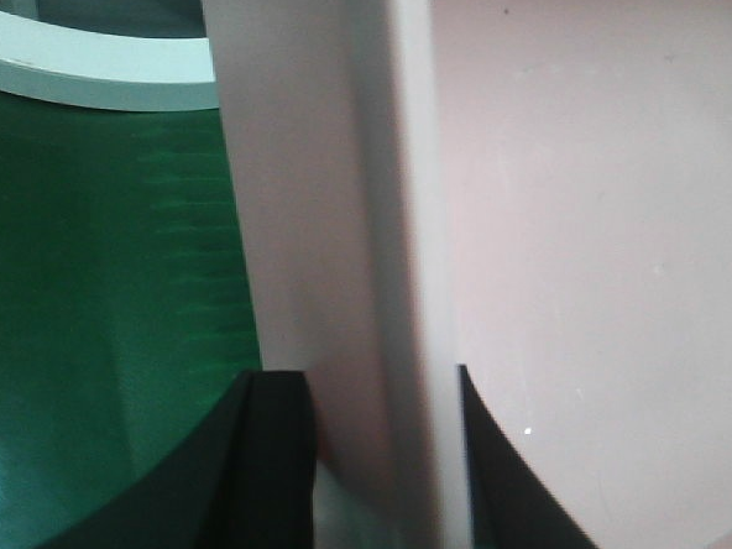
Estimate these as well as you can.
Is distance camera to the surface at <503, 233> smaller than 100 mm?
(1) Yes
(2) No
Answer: 2
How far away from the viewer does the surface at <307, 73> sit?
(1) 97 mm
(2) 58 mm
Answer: 1
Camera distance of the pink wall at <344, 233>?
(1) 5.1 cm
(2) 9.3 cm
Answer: 2
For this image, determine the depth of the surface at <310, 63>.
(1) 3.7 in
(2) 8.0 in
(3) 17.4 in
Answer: 1
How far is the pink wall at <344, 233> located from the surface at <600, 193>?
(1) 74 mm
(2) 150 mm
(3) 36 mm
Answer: 2
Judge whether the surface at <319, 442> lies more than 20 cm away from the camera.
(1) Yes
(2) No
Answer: 2
